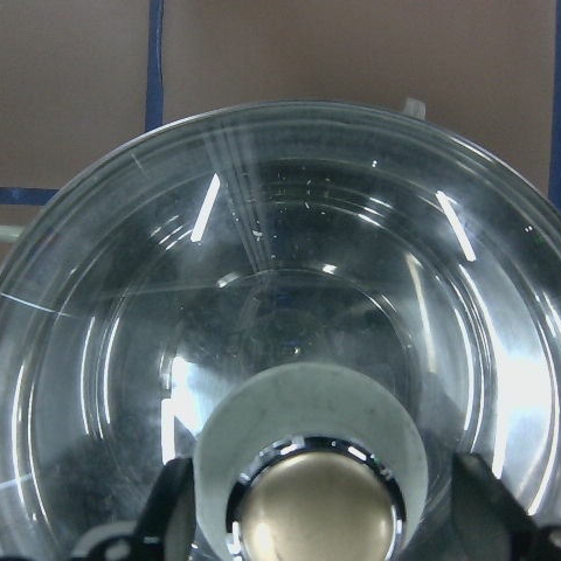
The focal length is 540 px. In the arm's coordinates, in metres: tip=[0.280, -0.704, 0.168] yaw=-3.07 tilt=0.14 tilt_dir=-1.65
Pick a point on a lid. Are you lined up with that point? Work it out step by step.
Lid: at (503, 341)
Where the gripper would land: (320, 476)
Error right in the picture ≈ 0.088 m
Error up in the picture ≈ 0.031 m
Picture right, in the arm's axes = (cos(yaw), sin(yaw)) = (cos(-3.07), sin(-3.07)) = (-0.997, -0.072)
Picture up, in the arm's axes = (-sin(yaw), cos(yaw)) = (0.072, -0.997)
Move = error right · picture right + error up · picture up = 0.088 · (-0.997, -0.072) + 0.031 · (0.072, -0.997) = (-0.086, -0.037) m
Goal = tip + move = (0.280, -0.704) + (-0.086, -0.037) = (0.194, -0.741) m
Distance to move = √((-0.086)² + (-0.037)²) = 0.094 m
Lined up (within 0.02 m)? 0.094 ≥ 0.02, so no
